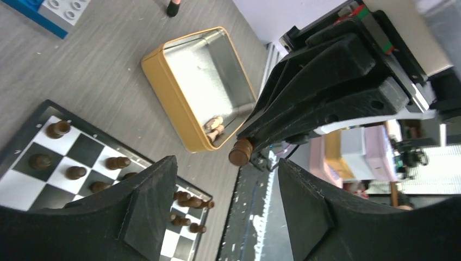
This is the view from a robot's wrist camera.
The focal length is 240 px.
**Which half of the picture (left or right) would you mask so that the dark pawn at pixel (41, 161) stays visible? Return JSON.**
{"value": "right"}

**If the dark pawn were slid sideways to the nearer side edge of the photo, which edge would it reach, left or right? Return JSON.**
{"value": "left"}

